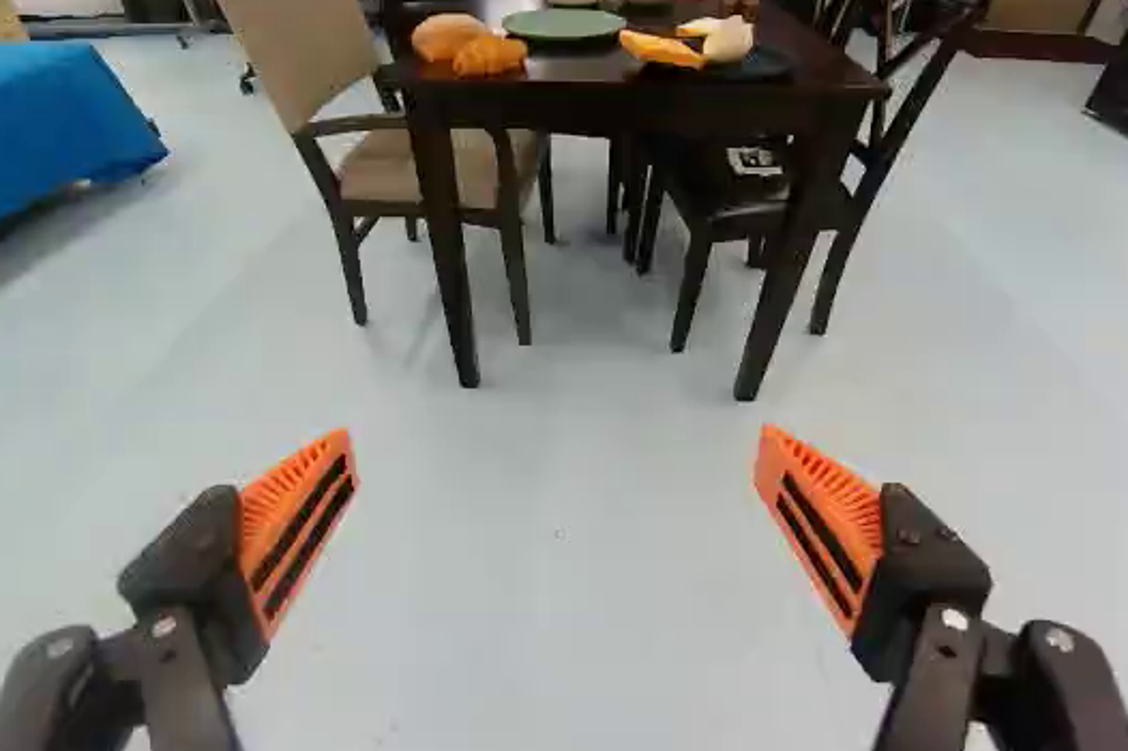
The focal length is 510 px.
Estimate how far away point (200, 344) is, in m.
1.43
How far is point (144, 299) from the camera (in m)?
1.57
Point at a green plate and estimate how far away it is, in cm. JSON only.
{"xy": [547, 24], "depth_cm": 103.4}
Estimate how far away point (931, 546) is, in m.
0.12
